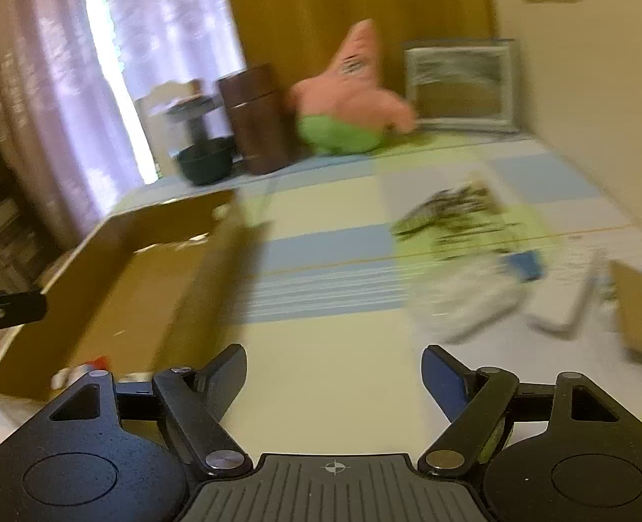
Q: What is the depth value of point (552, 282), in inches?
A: 10.5 in.
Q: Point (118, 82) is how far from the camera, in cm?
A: 138.6 cm.
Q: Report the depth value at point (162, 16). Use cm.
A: 123.4 cm.
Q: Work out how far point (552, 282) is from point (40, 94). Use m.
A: 2.149 m.
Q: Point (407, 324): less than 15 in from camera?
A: Yes.
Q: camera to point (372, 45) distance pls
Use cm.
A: 56.9 cm.
